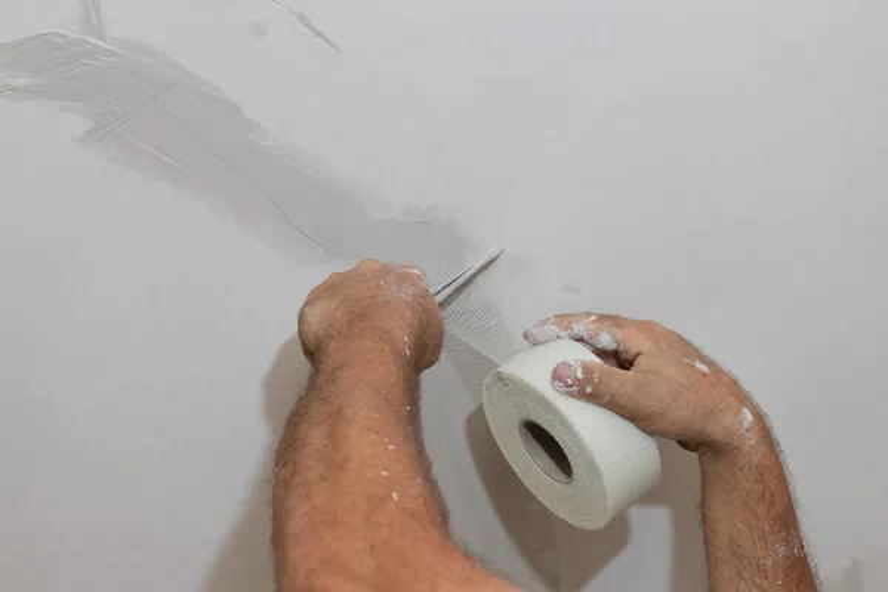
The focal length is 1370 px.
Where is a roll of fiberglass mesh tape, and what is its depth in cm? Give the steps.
Position in the image: (567, 440)
Opposite edges: (500, 367), (628, 506)
Size in the image = √((628 − 500)² + (506 − 367)²) = 189 px
Physical size ≈ 10.5 cm
Depth = focal length × physical size ÷ size in the image = 1370 × 10.5 ÷ 189 = 76.1 cm
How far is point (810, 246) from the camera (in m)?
0.801
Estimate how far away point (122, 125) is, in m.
0.774
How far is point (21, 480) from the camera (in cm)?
83.0
